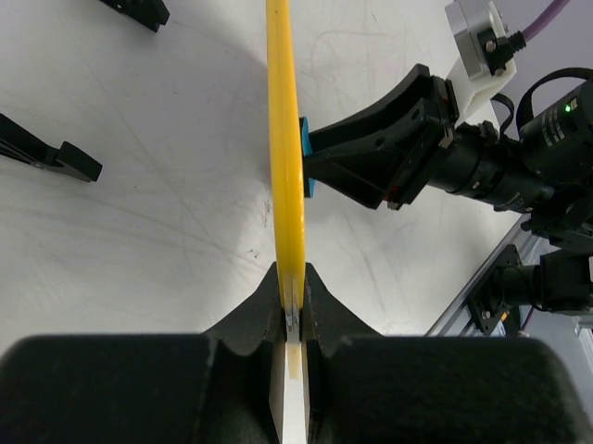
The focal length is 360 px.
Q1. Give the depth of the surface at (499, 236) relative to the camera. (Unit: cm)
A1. 65.0 cm from the camera.

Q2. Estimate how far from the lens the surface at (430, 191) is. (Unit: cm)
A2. Roughly 53.3 cm.

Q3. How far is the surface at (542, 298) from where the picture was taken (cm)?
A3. 52.0 cm, roughly.

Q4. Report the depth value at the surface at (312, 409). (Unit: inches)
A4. That's 2.4 in.

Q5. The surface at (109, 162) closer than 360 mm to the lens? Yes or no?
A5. yes

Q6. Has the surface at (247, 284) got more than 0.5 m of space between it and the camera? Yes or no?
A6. no

